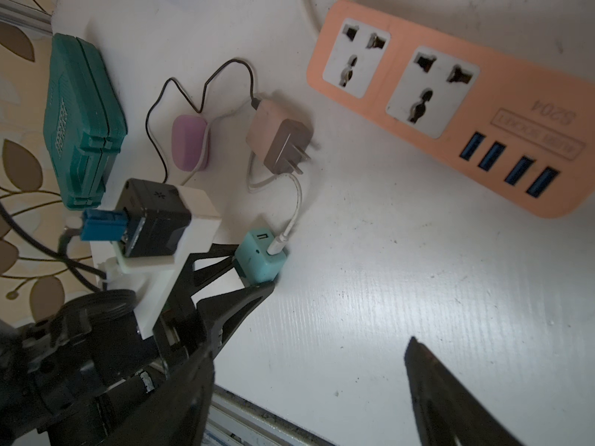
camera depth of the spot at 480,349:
6.0in
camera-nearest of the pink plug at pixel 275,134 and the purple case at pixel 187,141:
the pink plug
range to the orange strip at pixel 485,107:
4.4in
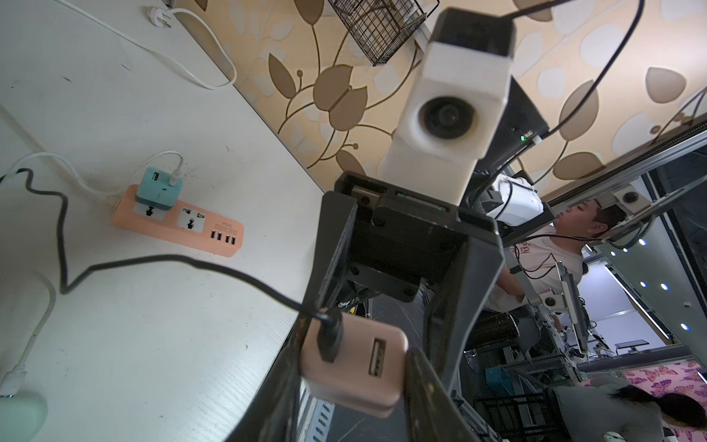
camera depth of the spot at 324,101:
26.6in
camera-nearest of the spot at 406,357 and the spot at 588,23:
the spot at 406,357
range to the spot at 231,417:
12.4in
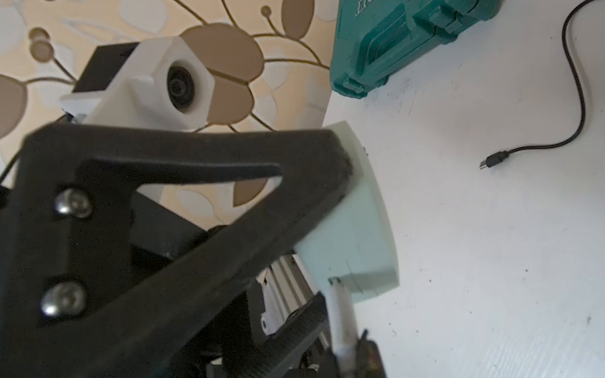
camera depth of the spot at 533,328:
8.7in
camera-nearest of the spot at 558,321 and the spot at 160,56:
the spot at 160,56
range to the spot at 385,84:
17.3in
